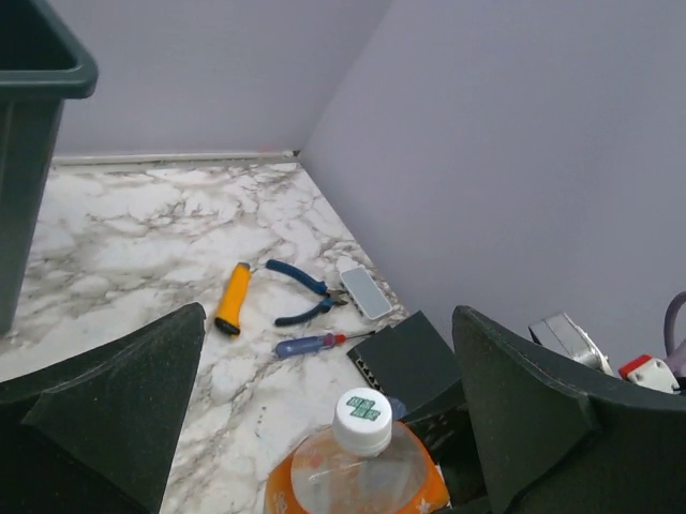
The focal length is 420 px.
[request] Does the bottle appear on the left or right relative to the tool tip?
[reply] Right for the bottle.
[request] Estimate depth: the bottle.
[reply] About 21.8 cm.
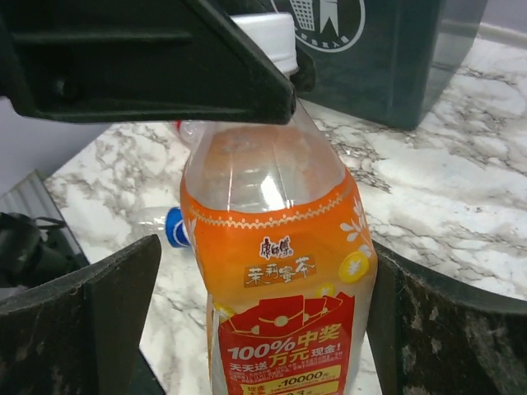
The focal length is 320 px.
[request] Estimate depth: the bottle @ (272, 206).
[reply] About 9.6 cm.
